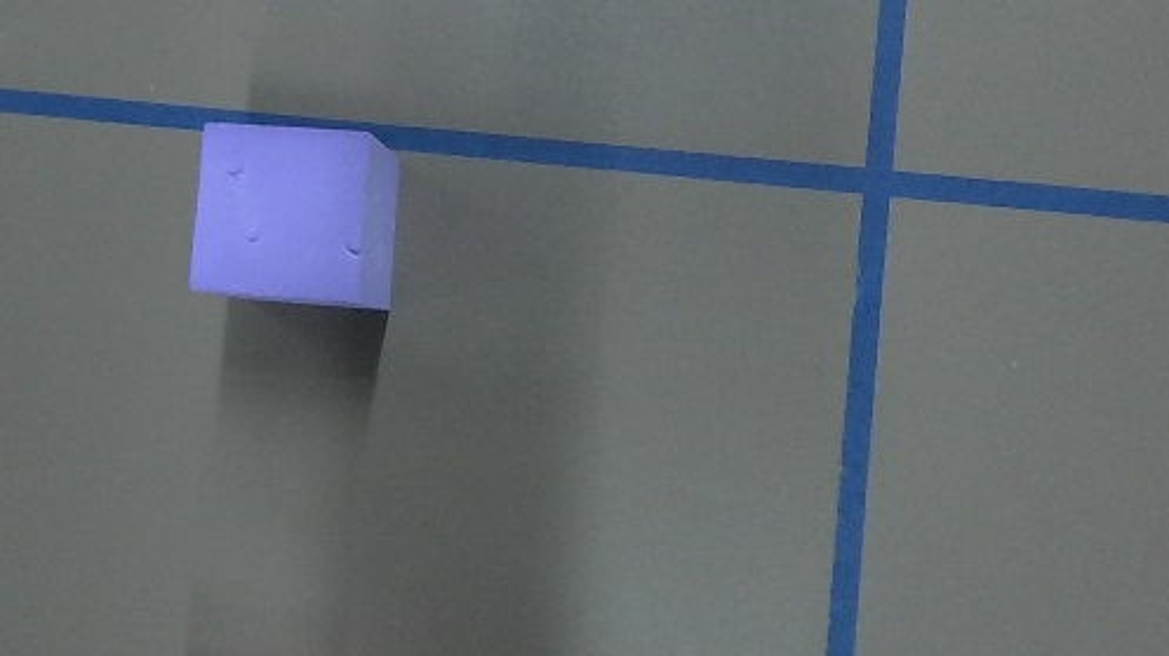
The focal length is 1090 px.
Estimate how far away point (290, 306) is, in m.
0.437
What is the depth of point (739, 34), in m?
0.426
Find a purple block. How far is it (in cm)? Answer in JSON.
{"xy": [297, 203], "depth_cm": 38.0}
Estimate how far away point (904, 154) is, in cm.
41.4
